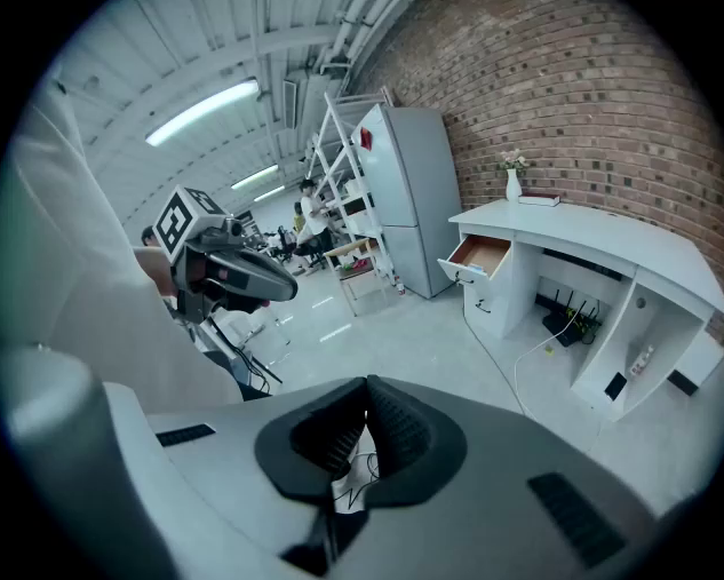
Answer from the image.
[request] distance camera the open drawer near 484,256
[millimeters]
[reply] 928 mm.
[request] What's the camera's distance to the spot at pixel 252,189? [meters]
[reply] 4.704 m.
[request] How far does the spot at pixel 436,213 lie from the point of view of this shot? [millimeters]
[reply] 1329 mm.
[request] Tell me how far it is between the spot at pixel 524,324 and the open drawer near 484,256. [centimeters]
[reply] 68.3 cm.
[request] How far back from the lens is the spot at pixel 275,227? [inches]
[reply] 215.6 in.
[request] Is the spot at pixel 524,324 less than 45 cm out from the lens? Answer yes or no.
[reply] No.
